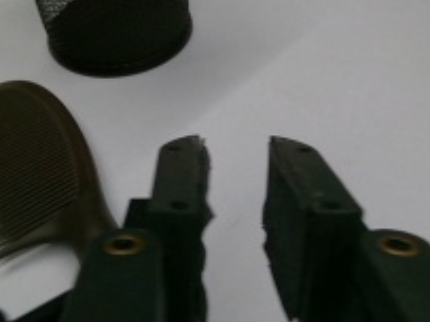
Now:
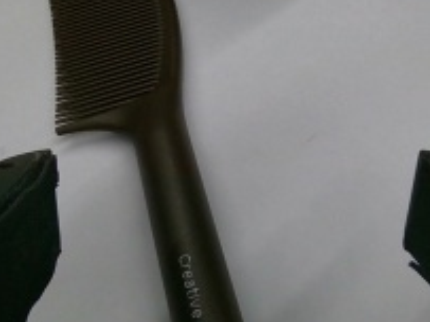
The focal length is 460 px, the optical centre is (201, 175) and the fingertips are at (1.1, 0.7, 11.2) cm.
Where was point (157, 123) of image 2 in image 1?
[88, 222]
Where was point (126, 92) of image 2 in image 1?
[51, 206]
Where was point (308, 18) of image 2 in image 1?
[225, 120]
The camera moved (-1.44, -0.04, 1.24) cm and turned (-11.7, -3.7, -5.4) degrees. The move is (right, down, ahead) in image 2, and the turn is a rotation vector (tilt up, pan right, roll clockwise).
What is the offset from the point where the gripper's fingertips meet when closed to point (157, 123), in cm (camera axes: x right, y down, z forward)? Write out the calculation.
Same point in image 1: (88, 222)
Lens distortion: small
Without the rotation = (88, 222) rotated by (11.7, 3.7, 5.4) degrees = (119, 118)
Disparity in x = 119 - 157 = -38 px
Pixels from centre = 119 - 201 = -82 px
Depth = (focal length * move right - pixels from centre * move ahead) / disparity = (460 * (-1.44) - (-82) * 1.24) / (-38) = (-662.4 - (-101.68)) / (-38) = -560.72 / (-38) = 14.8 cm
Right of the camera = (x - centre x) * depth / focal length = (157 - 201) * 14.8 / 460 = -1.4 cm
Down from the camera = (y - centre y) * depth / focal length = (123 - 175) * 14.8 / 460 = -1.7 cm
Offset = (right, down, depth) - fingertips = (-1.4, -1.7, 14.8) - (1.1, 0.7, 11.2) = (-2.5, -2.4, 3.6) cm
Between the fingers? no
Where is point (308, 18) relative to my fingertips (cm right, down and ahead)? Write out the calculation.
Same point in image 1: (225, 120)
Lens distortion: small
Without the rotation = (225, 120) rotated by (11.7, 3.7, 5.4) degrees = (267, 25)
Disparity in x = 267 - 308 = -41 px
Pixels from centre = 267 - 201 = 66 px
Depth = (focal length * move right - pixels from centre * move ahead) / disparity = (460 * (-1.44) - 66 * 1.24) / (-41) = (-662.4 - 81.84) / (-41) = -744.24 / (-41) = 18.2 cm
Right of the camera = (x - centre x) * depth / focal length = (308 - 201) * 18.2 / 460 = 4.2 cm
Down from the camera = (y - centre y) * depth / focal length = (18 - 175) * 18.2 / 460 = -6.2 cm
Offset = (right, down, depth) - fingertips = (4.2, -6.2, 18.2) - (1.1, 0.7, 11.2) = (3.1, -6.9, 7.0) cm
Between the fingers? no
